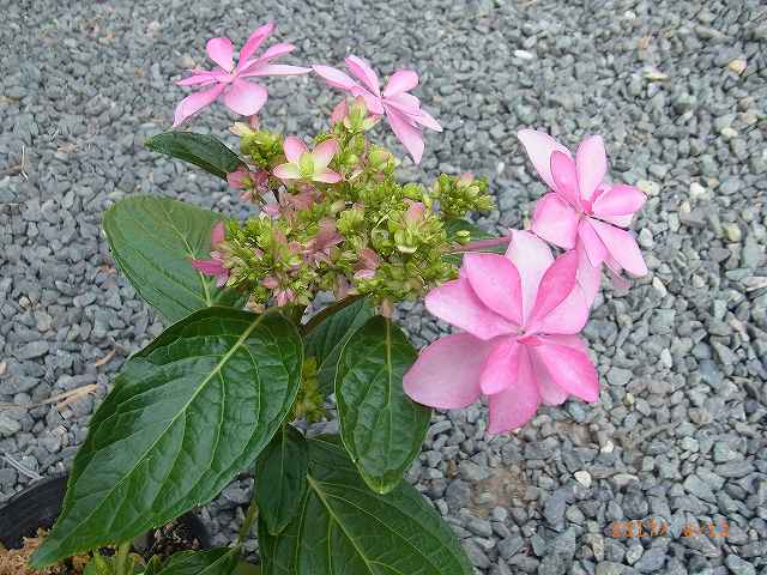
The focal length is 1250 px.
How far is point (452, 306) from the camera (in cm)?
42.3
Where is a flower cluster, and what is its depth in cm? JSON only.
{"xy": [414, 236], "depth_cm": 43.1}
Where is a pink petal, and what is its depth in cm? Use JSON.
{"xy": [466, 310], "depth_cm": 42.2}
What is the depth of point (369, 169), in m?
0.468
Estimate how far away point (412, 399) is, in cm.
44.0
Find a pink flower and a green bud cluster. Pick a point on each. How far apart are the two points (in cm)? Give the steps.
Pink flower: pixel (507, 336), depth ≈ 42.2 cm
Green bud cluster: pixel (346, 224), depth ≈ 44.5 cm
Offset across the image ≈ 6.7 cm
Depth offset = 44.5 − 42.2 = 2.3 cm
Distance = √(offset across the image² + depth offset²) = √(6.7² + 2.3²) = 7.1 cm
